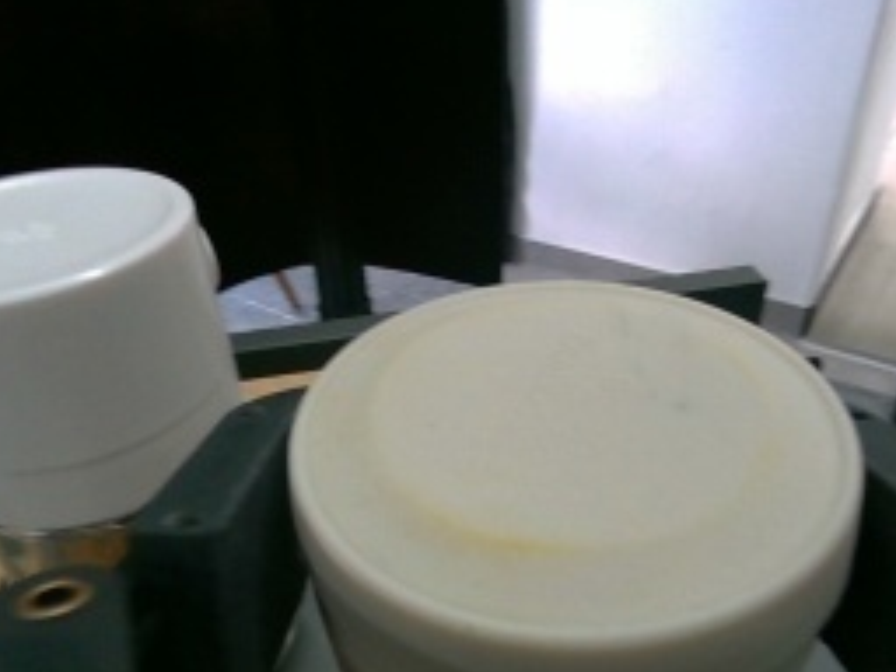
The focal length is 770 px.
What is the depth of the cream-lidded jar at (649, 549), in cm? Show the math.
Physical size ≈ 4.4 cm
Edges: (302, 549), (852, 549)
Size in the image = 852 - 302 = 550 px
Depth = focal length · physical size / size in the image = 770 · 4.4 / 550 = 6.2 cm
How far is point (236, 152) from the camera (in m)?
1.36
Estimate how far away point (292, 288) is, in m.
1.88
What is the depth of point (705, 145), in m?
1.71
